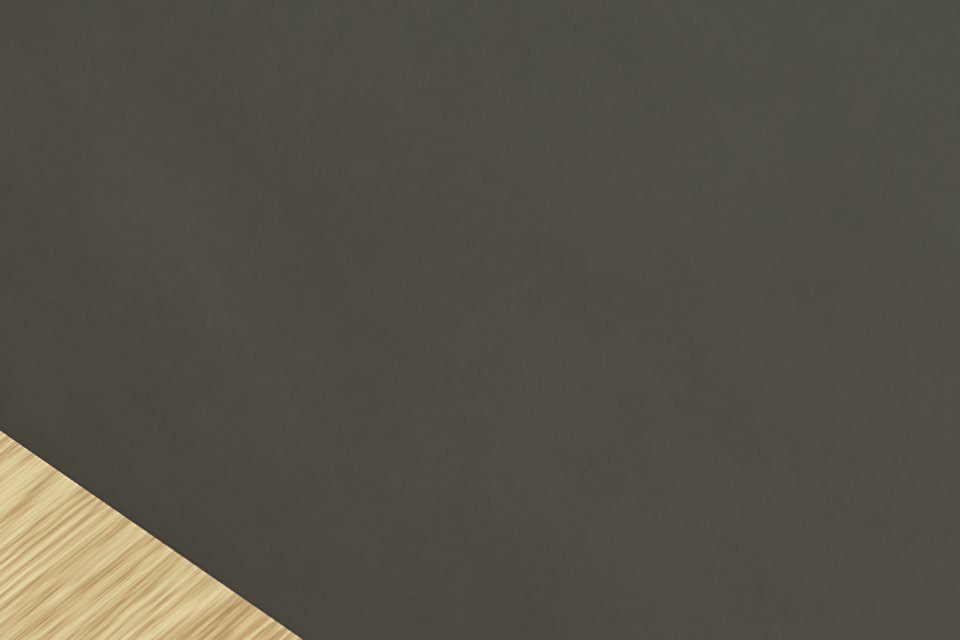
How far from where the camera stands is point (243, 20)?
0.356 m

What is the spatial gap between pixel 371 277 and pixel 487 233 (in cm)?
3.3

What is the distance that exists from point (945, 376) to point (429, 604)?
14.2 centimetres

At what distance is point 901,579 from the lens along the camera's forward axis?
320 millimetres

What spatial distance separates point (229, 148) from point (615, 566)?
92 mm

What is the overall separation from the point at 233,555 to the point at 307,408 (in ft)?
0.196

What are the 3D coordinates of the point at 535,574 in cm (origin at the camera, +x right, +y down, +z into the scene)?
(0.9, 4.2, 38.2)

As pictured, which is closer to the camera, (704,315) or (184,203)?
(704,315)

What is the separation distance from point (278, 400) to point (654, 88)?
0.130m

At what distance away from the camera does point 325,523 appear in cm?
42.1

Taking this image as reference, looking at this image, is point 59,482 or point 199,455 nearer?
point 199,455

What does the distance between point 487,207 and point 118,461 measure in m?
0.152

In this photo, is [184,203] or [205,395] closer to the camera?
[184,203]

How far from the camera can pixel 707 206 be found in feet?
1.007

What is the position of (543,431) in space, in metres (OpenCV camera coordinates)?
(0.010, 0.017, 0.359)

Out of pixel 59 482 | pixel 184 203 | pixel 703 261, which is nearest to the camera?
pixel 703 261

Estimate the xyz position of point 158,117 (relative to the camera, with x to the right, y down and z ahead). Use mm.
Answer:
(-54, -34, 387)

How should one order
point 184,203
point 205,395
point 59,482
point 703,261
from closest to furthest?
1. point 703,261
2. point 184,203
3. point 205,395
4. point 59,482

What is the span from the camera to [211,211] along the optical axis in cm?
39.1

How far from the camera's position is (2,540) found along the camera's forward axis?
18.55 inches

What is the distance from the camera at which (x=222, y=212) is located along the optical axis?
1.277ft

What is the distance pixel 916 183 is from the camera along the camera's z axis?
0.917 ft

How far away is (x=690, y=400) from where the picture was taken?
1.085ft
